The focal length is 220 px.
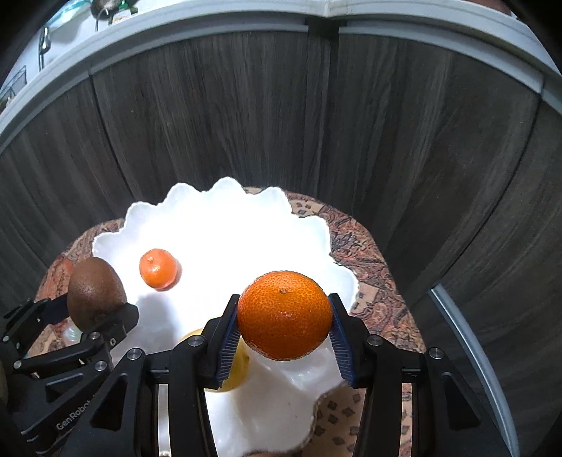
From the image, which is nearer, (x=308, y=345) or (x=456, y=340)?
(x=308, y=345)

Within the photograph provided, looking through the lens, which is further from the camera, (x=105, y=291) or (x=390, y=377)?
(x=105, y=291)

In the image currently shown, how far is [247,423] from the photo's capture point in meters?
0.12

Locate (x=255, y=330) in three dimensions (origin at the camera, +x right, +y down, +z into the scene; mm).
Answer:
(-13, 38, 87)

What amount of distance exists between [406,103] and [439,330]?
0.36 metres

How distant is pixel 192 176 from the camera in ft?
1.34

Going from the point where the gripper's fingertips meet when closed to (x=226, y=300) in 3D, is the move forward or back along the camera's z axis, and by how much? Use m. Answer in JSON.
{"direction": "forward", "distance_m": 0.085}

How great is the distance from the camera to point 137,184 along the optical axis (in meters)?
0.36

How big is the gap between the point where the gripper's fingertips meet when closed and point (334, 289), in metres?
0.06

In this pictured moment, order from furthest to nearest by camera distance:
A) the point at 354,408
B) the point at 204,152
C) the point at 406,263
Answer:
the point at 204,152 > the point at 406,263 > the point at 354,408

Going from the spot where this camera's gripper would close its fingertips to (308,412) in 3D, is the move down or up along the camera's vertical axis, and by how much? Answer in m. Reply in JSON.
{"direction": "down", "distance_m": 0.074}

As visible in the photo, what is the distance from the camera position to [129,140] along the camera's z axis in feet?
0.95

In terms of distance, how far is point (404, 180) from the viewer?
0.930ft

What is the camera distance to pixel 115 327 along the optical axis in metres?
0.10

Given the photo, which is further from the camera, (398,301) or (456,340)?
(456,340)

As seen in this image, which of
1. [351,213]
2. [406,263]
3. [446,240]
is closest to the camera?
[446,240]

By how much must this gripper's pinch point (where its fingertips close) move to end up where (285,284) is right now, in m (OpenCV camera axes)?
(-0.001, -0.017, -0.031)

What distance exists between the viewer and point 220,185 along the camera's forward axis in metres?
0.24

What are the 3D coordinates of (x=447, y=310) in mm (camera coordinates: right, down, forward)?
(264, 112, 265)

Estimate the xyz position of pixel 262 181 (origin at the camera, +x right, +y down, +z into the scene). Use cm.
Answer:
(-5.1, -14.0, 49.2)

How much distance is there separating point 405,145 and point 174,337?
378 mm

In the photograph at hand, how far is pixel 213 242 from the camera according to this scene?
248 millimetres

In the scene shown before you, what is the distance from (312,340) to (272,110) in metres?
0.42

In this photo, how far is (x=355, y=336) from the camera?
77 millimetres

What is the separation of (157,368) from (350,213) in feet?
1.50

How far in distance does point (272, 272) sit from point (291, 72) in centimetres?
40.1

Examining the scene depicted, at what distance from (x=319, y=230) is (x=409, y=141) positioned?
0.20 m
